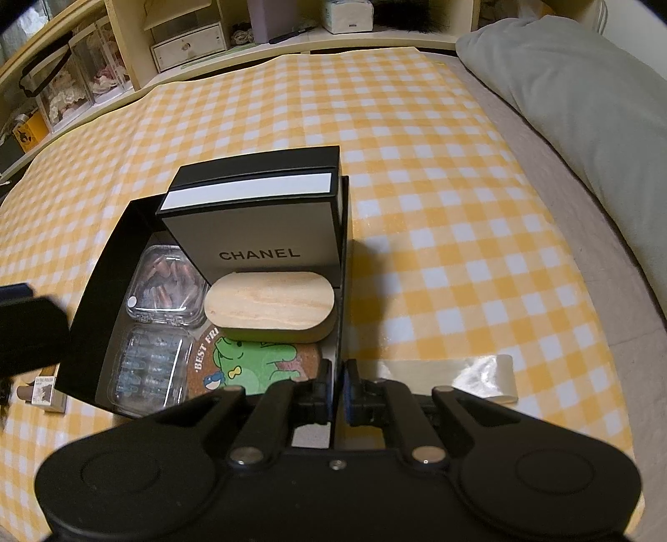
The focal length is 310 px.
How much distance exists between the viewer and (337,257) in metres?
0.191

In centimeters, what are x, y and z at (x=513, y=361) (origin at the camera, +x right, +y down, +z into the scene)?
(12.1, 5.1, 18.7)

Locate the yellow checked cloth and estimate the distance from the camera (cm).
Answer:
[438,174], 28.0 cm

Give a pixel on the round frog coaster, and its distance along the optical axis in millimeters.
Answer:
(254, 363), 194 millimeters

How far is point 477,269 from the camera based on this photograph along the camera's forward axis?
0.746 feet

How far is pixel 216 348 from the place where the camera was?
201mm

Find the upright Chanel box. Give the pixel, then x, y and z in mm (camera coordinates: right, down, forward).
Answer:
[254, 220], at (-47, -38, 166)

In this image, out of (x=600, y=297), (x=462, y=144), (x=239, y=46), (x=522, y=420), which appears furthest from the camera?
(x=239, y=46)

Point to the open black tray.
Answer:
(106, 266)

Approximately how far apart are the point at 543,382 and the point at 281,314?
0.185m

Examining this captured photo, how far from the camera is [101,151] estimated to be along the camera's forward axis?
1.190ft

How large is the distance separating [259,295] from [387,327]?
0.287 ft

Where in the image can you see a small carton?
[44,388]

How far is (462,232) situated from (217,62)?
53.3 cm

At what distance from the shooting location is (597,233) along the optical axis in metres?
0.243

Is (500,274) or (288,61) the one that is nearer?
(500,274)

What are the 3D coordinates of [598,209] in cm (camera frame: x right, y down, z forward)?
(30.2, -9.3, 26.0)

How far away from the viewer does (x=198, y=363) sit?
19.6cm

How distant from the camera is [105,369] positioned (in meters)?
0.181

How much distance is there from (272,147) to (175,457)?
1.080 feet

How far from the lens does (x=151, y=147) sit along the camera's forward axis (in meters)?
0.347

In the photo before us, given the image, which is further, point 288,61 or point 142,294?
point 288,61
